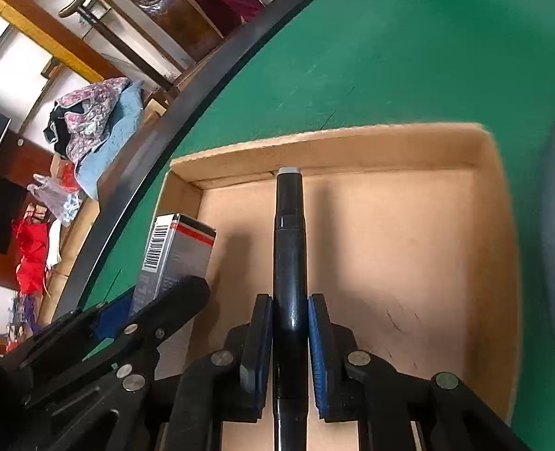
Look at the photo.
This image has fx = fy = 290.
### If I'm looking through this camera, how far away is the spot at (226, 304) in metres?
0.170 metres

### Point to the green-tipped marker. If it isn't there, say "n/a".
n/a

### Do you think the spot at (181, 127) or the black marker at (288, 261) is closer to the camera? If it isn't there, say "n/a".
The black marker at (288, 261)

